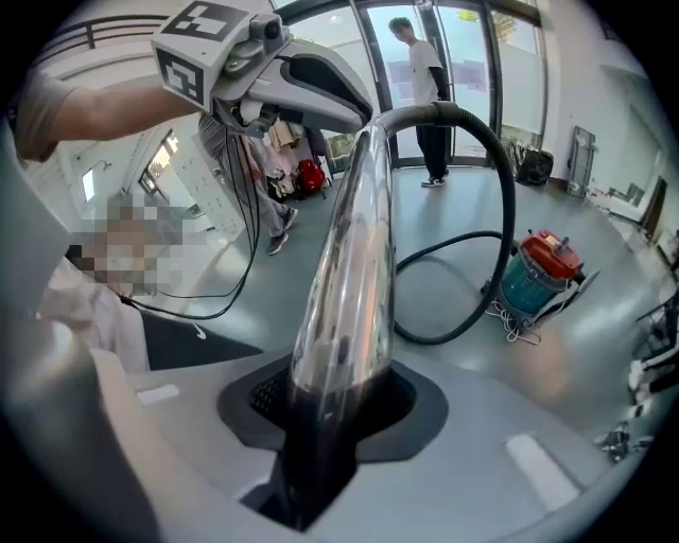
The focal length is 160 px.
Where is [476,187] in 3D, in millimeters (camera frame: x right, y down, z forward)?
(1718, -936, 1460)

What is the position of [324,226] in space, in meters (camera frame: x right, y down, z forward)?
(-0.108, -0.395, 1.637)

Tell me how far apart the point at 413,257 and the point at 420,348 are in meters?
0.606

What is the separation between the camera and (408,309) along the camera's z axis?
33.49 inches

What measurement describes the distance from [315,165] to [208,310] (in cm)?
207.7

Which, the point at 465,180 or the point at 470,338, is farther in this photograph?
the point at 465,180

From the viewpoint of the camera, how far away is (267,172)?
6.877 ft

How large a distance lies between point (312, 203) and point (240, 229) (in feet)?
5.343

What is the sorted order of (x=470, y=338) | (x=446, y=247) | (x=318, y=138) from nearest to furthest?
(x=470, y=338)
(x=446, y=247)
(x=318, y=138)

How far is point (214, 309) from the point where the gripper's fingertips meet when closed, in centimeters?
168.9

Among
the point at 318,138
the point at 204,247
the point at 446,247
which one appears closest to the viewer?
the point at 446,247

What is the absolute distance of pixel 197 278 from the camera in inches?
92.29

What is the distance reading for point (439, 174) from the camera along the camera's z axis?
1.639 meters

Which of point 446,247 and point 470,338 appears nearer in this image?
point 470,338

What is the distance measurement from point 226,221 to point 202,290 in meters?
1.650

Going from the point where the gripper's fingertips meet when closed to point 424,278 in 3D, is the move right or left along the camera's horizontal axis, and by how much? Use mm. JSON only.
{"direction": "right", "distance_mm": 579}

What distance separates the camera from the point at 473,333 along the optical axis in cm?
64.4

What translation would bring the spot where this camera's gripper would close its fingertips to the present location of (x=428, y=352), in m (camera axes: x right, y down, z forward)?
(0.469, 0.382, 0.568)

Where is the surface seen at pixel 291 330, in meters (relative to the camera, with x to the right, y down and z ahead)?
(-0.280, 0.426, 0.982)

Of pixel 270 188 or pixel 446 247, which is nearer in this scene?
pixel 446 247

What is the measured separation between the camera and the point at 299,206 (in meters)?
2.121

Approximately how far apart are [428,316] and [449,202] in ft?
4.246

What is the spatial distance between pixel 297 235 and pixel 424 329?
140.6cm

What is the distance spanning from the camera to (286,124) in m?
1.386

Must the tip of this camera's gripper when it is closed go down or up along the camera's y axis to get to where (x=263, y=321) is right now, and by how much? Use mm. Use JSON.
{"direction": "down", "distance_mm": 363}

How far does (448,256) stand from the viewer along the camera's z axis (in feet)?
3.259

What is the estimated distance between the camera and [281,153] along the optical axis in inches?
68.11
